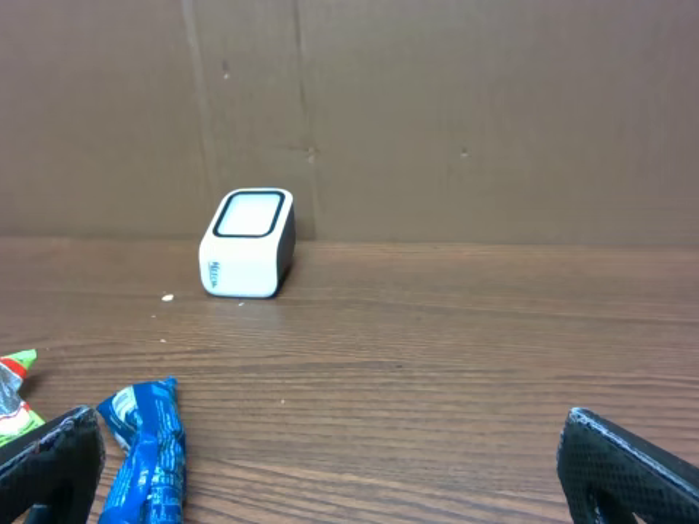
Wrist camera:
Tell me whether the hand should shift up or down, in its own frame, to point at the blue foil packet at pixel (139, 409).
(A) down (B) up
A
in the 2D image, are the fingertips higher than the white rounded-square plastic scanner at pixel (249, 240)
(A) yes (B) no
B
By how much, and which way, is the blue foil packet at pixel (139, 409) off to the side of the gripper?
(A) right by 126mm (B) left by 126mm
B
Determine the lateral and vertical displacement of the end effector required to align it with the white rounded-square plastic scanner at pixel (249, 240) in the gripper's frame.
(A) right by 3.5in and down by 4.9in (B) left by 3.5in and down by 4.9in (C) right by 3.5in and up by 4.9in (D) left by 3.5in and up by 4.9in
B
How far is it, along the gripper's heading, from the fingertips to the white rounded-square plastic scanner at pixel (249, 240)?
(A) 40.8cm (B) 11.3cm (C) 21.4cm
A
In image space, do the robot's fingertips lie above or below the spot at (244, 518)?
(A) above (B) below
A
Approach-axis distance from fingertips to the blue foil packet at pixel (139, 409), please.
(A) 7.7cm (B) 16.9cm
B
